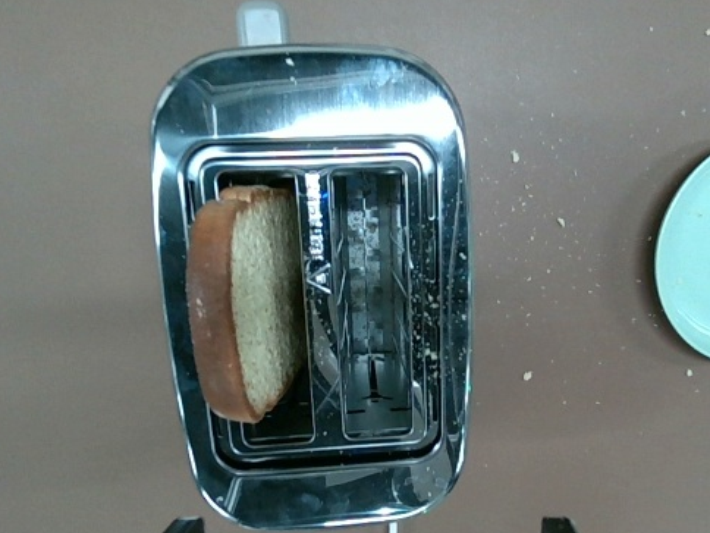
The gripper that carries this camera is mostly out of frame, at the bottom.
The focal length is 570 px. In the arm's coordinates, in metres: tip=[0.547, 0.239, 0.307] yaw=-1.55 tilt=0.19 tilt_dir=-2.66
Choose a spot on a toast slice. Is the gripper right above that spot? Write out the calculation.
Toast slice: pixel (245, 260)
Where the gripper would land: (368, 369)
Gap right in the picture: about -0.051 m
Gap up in the picture: about 0.063 m
Picture right, in the arm's axes = (cos(yaw), sin(yaw)) = (cos(-1.55), sin(-1.55)) = (0.021, -1.000)
Picture up, in the arm's axes = (-sin(yaw), cos(yaw)) = (1.000, 0.021)
Move = gap right * picture right + gap up * picture up = -0.051 * (0.021, -1.000) + 0.063 * (1.000, 0.021) = (0.062, 0.052) m
New position = tip + move = (0.547, 0.239) + (0.062, 0.052) = (0.609, 0.291) m
Distance to move = sqrt(0.062^2 + 0.052^2) = 0.081 m
Lined up (within 0.02 m)? 0.081 >= 0.02, so no
